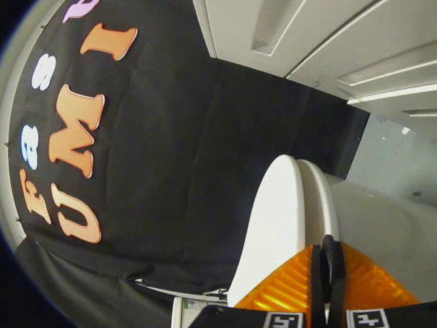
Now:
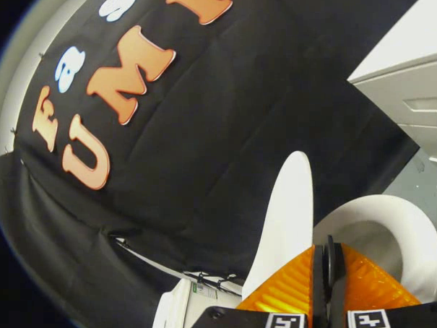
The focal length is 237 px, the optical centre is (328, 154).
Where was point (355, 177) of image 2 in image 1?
[320, 150]
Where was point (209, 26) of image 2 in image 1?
[124, 59]
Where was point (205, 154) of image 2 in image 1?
[167, 177]
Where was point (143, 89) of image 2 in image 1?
[91, 140]
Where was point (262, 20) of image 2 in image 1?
[166, 35]
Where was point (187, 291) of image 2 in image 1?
[181, 311]
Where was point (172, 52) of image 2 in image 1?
[101, 96]
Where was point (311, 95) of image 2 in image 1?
[239, 86]
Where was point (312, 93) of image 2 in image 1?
[239, 84]
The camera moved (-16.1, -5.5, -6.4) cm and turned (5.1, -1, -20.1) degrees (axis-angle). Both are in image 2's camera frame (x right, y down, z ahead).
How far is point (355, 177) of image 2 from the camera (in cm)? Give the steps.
In image 1: (320, 150)
Lens distortion: small
Corrected for the turn = (320, 150) rotated by (-5.1, 1, 20.1) degrees = (322, 169)
Shift in x = 322 - 355 = -33 px
Pixels from centre = 322 - 328 = -6 px
Depth = (focal length * move right - pixels from centre * move ahead) / shift = (237 * (-16.1) - (-6) * (-6.4)) / (-33) = (-3815.7 - 38.4) / (-33) = -3854.1 / (-33) = 116.8 cm
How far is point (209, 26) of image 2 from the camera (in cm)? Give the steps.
In image 1: (124, 59)
Lens distortion: too large to triangulate
Estimated depth: about 76.6 cm
